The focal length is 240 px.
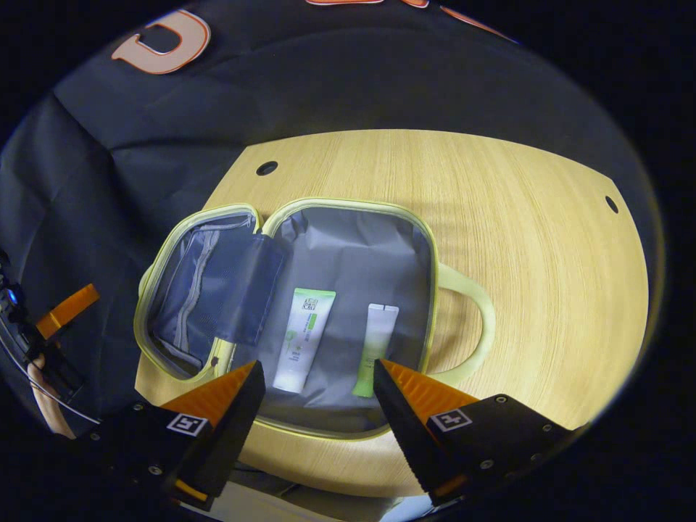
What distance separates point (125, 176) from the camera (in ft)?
1.438

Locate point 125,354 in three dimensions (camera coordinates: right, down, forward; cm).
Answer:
(-94.1, 46.8, 57.7)

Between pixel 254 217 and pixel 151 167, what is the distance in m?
0.538

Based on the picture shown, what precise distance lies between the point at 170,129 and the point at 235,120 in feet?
0.699

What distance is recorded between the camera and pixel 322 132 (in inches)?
19.40

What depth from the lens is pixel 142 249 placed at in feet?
2.150

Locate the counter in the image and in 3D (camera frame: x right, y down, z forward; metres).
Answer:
(499,217), at (0.256, -0.082, 0.325)

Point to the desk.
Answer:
(535, 254)

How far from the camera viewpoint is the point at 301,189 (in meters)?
0.434

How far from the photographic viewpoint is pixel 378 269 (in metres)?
0.318

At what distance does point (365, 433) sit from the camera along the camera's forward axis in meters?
0.171

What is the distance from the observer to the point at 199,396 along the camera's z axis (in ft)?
0.270

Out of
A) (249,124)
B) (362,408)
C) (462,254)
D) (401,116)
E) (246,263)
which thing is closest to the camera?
(362,408)

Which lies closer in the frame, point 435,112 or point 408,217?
point 408,217

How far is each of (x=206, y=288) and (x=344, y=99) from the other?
0.495 metres

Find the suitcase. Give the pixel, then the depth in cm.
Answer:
(288, 304), 31.2 cm

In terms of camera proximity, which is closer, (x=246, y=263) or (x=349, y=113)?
(x=246, y=263)

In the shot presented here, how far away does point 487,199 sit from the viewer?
1.130ft

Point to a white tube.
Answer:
[304, 339]

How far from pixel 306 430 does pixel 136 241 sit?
925 millimetres

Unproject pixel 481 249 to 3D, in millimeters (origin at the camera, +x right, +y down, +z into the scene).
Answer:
(203, -22, 311)
